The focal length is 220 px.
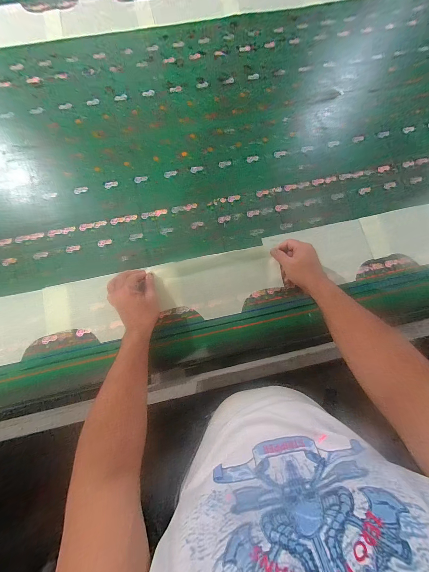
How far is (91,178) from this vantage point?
58.3cm

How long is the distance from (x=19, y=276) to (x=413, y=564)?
2.447 ft

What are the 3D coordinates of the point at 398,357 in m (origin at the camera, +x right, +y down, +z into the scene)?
(0.284, 0.110, 0.344)

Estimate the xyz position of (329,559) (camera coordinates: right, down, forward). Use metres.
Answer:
(0.095, 0.226, 0.184)

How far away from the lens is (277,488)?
256 millimetres

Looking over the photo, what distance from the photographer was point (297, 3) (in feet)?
2.449

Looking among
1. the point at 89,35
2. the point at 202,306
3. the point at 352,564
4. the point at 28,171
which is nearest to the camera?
the point at 352,564

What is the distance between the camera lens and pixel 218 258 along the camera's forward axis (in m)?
0.531

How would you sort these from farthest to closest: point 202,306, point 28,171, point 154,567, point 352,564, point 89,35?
point 89,35
point 28,171
point 202,306
point 154,567
point 352,564

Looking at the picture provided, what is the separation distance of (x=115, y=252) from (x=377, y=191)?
70.0 cm

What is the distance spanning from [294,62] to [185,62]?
0.322 metres

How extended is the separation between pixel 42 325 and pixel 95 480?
0.366 meters

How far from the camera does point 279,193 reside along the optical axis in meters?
0.582

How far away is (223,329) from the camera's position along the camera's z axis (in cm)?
52.8

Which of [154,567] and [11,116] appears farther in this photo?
[11,116]

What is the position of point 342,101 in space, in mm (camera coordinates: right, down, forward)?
(365, -524, 634)

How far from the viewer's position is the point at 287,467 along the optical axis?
0.274 meters

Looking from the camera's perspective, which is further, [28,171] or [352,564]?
[28,171]

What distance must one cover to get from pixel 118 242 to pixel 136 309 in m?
0.202

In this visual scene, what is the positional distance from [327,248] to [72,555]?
658 millimetres

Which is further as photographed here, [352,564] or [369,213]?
[369,213]

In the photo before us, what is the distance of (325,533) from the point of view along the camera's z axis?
200mm

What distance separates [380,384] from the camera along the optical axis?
1.145 feet
